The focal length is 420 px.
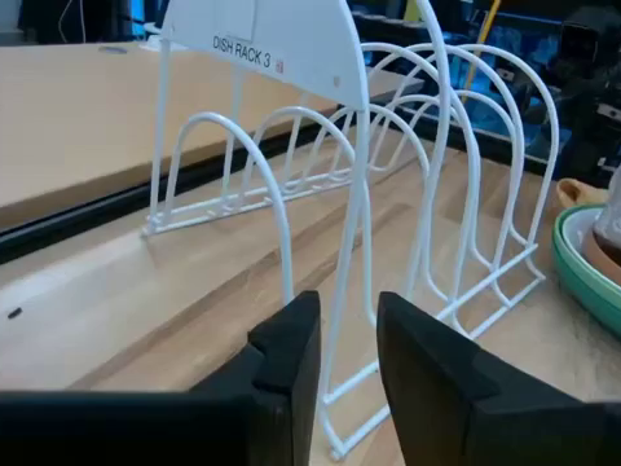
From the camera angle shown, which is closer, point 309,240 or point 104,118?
point 309,240

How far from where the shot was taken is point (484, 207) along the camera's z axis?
1.849ft

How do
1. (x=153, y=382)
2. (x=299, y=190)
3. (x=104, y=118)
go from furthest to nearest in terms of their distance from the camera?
(x=104, y=118)
(x=299, y=190)
(x=153, y=382)

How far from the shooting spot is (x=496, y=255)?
419 millimetres

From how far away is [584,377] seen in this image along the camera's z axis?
322 mm

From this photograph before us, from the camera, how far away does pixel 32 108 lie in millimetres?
662

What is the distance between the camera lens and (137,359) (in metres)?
0.28

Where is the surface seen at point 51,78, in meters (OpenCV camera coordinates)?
(-0.522, -0.311, 0.821)

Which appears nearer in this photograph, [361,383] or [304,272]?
[361,383]

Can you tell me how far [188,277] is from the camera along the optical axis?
1.176 ft

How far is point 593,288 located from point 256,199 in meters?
0.34

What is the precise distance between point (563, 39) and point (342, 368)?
485mm

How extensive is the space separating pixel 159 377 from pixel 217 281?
107 millimetres

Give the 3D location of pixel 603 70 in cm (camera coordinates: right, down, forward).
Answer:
(34.6, -19.2, 50.4)

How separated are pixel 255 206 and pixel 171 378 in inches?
9.68

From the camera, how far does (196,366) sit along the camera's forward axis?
0.920 feet

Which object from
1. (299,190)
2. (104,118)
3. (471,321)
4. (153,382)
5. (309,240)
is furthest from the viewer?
(104,118)

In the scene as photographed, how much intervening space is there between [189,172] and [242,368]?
0.49 m

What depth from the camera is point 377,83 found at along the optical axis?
3.766 ft

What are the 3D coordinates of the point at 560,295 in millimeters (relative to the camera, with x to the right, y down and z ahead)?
(243, 61, 412)

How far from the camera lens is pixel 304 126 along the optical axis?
0.75m

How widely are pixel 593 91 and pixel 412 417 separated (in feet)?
1.87

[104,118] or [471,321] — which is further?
[104,118]
